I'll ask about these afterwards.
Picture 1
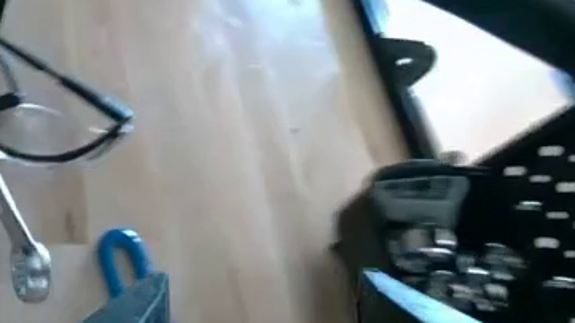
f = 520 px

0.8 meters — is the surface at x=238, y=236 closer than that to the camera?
Yes.
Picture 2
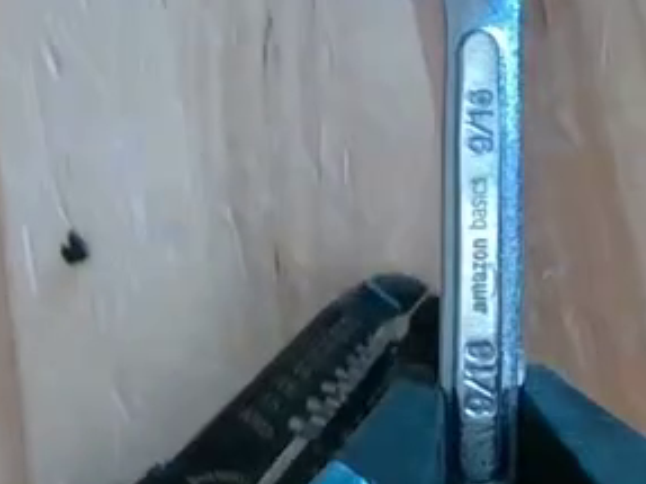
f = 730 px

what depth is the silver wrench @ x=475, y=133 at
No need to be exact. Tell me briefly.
About 0.10 meters.
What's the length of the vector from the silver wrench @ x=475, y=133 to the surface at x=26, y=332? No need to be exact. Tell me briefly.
Looks like 0.09 meters.
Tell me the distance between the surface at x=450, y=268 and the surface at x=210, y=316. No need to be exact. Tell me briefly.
About 0.05 meters.
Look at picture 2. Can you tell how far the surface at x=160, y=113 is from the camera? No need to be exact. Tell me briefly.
Somewhere near 0.13 meters.
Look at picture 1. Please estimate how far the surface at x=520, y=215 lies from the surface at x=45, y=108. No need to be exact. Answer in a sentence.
That's roughly 0.30 meters.
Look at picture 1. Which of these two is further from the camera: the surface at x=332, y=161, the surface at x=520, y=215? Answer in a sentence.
The surface at x=332, y=161, it's more distant.
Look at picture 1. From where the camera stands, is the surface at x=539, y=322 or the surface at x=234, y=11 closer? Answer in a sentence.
That's the surface at x=539, y=322.
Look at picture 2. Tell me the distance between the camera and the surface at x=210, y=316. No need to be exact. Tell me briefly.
Close to 0.13 meters.
